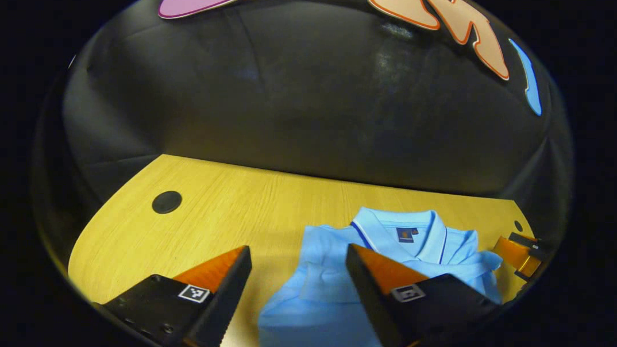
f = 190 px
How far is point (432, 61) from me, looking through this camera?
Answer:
16.6 cm.
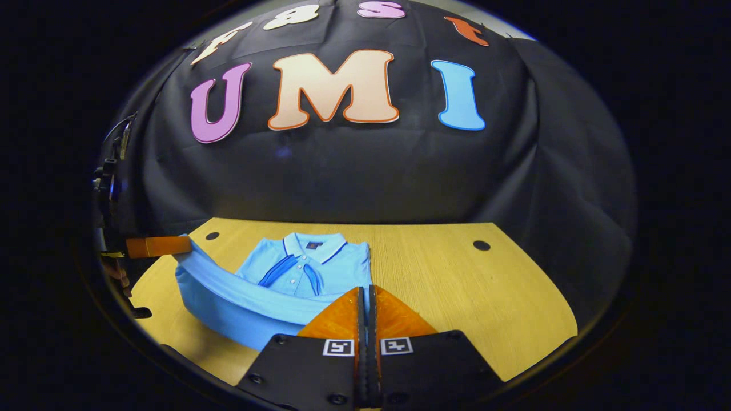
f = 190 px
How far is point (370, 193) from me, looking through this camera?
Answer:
51.5 cm.
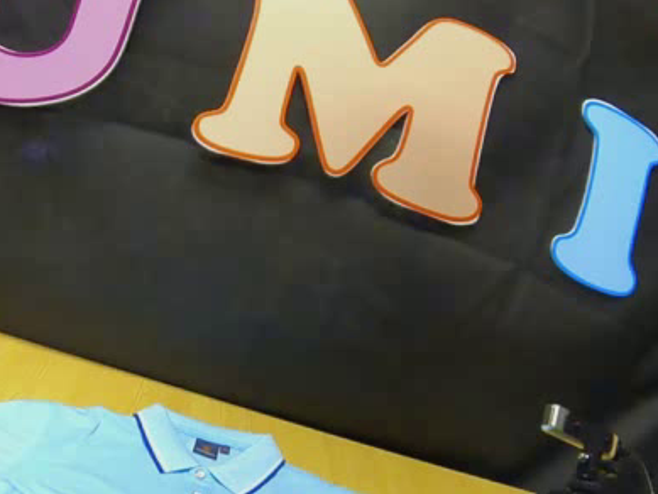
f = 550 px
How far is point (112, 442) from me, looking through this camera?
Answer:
45.7 cm.
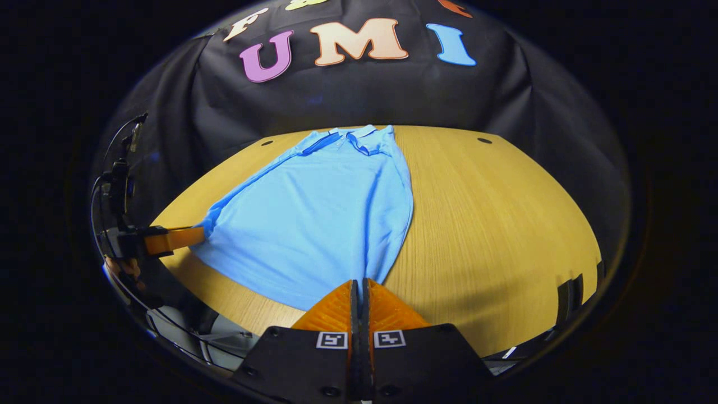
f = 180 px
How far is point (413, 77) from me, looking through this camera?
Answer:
48.3 cm.
